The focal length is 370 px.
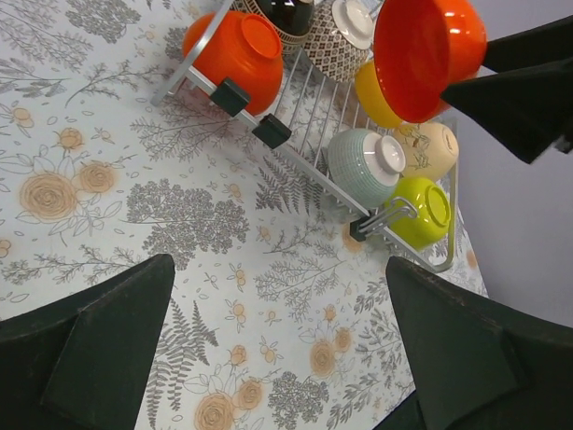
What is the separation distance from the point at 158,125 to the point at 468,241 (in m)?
0.656

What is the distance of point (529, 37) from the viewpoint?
28.2 centimetres

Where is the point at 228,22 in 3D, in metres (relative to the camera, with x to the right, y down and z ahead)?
(-0.054, -0.178, 0.339)

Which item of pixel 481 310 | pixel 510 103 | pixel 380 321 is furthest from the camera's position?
pixel 380 321

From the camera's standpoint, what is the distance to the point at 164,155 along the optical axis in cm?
36.4

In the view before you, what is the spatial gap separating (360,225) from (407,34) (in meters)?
0.212

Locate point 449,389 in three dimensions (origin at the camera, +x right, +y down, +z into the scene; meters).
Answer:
(0.043, 0.046, 0.095)

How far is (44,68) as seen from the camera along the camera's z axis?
313 mm

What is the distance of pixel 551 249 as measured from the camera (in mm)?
691

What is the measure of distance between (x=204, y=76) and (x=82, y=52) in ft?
0.390

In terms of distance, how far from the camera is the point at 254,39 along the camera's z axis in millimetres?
342

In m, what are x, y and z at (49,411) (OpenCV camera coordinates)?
(-0.047, 0.039, 0.071)

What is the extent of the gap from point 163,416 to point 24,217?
19.4cm

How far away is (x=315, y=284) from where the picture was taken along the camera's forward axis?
449 mm

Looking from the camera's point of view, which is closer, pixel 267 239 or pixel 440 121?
pixel 267 239

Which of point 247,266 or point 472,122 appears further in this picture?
point 472,122

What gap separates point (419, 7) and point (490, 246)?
0.613 meters

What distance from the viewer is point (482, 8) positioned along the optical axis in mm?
721

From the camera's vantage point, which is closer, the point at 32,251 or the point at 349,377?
the point at 32,251

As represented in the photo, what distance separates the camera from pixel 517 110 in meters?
0.250

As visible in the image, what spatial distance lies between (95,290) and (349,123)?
0.537 meters

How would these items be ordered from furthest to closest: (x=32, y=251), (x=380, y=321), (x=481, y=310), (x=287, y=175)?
(x=380, y=321) → (x=287, y=175) → (x=32, y=251) → (x=481, y=310)

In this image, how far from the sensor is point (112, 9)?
370mm
